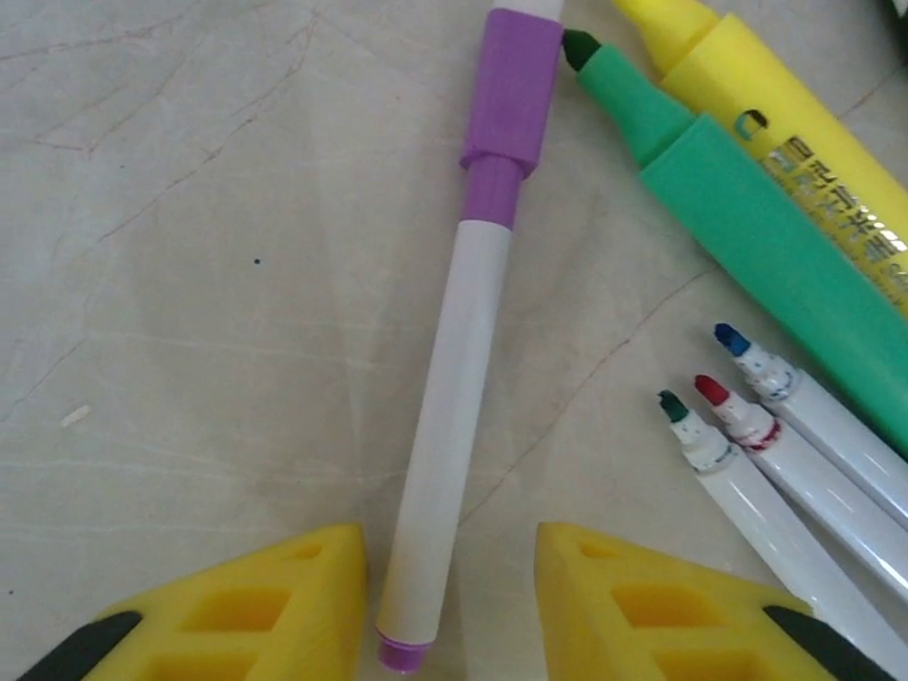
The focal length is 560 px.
### To grab the yellow highlighter at (714, 64), should the gripper move toward the right or left side of the image?
Right.

### If a curtain were drawn across the photo starting from the right edge, would the green highlighter at (729, 205) be hidden before the centre is?
Yes.

### Once the picture is rotated 180 degrees, which would have the smaller top-origin y pixel value, the purple cap at (402, 659) or the green highlighter at (729, 205)?
The purple cap.

### If a tool sweeps the green highlighter at (729, 205) leftward in the camera image, does the green highlighter at (729, 205) get closer to the purple cap at (402, 659)?
Yes.

### Shifting the gripper to the camera's left: is that moving closer to the yellow highlighter at (714, 64)?
No.

